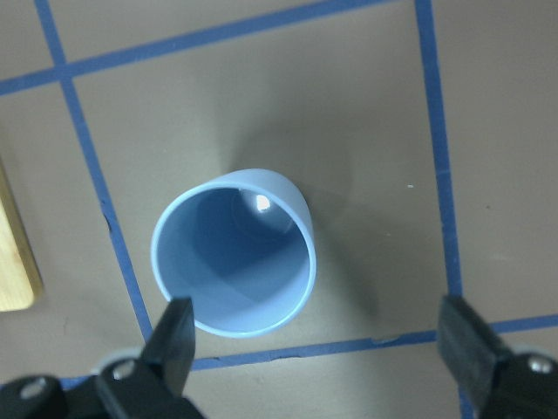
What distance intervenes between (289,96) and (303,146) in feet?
0.11

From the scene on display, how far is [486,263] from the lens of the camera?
284 millimetres

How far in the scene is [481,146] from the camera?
0.26 m

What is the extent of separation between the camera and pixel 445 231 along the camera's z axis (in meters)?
0.28

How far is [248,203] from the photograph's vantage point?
28.9 centimetres

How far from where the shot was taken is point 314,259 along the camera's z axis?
18.7 cm

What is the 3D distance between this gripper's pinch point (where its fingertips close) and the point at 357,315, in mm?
157

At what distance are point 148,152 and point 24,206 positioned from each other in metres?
0.11

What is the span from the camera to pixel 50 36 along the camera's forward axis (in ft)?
0.89

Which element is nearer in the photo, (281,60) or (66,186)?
(281,60)

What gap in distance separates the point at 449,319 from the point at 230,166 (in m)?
0.19

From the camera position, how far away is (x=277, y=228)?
11.49 inches

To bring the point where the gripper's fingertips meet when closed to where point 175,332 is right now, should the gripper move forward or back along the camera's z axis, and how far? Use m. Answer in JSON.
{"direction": "back", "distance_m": 0.036}

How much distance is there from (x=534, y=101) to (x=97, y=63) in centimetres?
28.4

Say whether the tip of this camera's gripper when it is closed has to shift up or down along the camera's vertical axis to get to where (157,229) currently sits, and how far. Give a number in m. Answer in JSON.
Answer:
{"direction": "up", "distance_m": 0.029}

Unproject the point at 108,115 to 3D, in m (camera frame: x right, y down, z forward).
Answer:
(-0.123, -0.064, 0.282)

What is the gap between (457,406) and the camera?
0.32m

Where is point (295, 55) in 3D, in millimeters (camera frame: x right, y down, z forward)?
(6, -97, 260)

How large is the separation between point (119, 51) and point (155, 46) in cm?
2.5

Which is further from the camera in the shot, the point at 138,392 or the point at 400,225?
the point at 400,225

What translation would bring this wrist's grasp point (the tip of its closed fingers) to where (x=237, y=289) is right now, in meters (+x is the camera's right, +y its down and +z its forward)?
(-0.040, 0.009, 0.080)

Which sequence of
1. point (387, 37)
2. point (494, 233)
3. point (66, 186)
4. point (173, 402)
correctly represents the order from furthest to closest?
point (66, 186) → point (494, 233) → point (387, 37) → point (173, 402)

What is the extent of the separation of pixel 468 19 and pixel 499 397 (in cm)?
23.1

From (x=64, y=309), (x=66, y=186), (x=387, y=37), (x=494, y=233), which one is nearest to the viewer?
(x=387, y=37)

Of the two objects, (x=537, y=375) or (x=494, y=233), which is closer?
(x=537, y=375)

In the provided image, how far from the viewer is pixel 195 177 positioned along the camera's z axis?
0.29m

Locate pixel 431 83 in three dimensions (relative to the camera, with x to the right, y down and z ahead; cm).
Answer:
(9.1, -7.8, 25.6)
